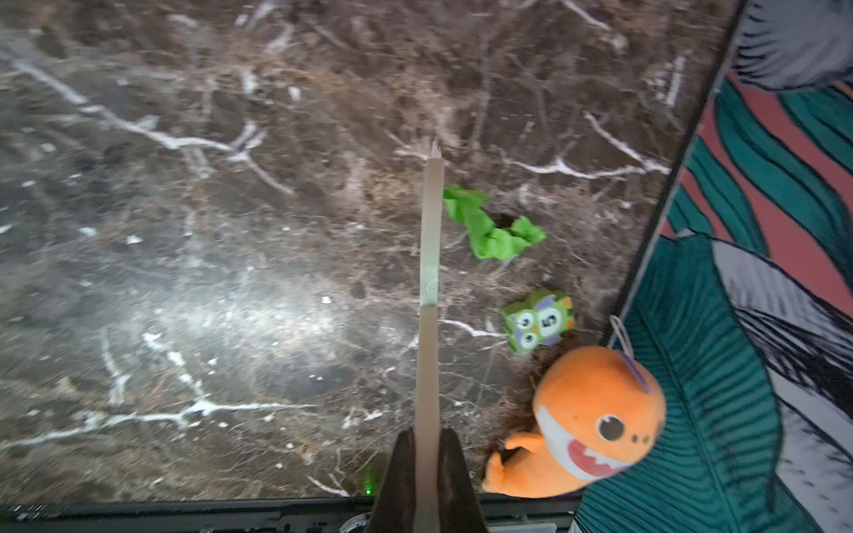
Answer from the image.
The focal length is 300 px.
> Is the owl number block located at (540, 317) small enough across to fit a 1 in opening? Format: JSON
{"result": false}
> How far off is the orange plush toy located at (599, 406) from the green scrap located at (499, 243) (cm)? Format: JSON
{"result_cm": 16.4}
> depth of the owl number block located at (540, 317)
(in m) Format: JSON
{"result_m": 0.307}
